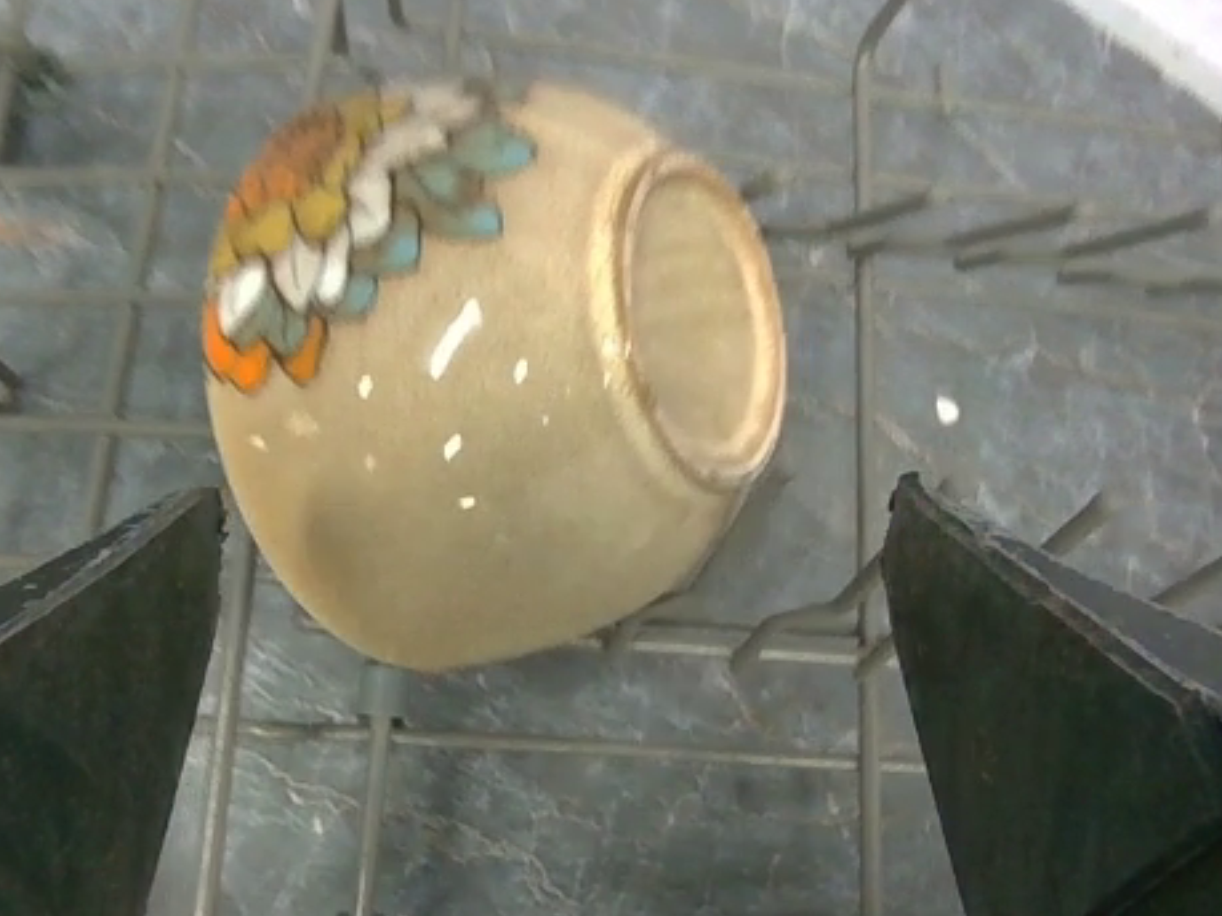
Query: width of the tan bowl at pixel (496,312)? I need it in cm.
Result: I'd say 10.1 centimetres.
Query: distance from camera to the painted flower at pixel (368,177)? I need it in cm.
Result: Estimated at 18.1 centimetres.
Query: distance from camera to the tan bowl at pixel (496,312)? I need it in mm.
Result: It's about 172 millimetres away.
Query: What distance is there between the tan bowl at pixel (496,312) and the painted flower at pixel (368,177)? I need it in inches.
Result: Estimated: 1.2 inches.
